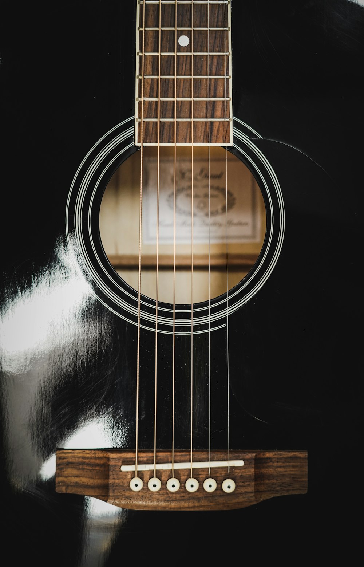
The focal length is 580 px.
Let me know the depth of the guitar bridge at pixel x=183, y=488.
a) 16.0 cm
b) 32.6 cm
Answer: b
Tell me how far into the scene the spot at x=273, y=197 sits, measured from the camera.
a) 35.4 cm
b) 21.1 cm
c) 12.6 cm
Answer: a
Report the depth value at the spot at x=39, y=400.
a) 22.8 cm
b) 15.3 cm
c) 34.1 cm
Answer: c
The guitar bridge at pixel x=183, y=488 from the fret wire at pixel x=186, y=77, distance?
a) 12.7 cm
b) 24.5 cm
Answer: b
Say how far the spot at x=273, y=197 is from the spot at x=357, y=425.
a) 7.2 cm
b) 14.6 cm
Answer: b
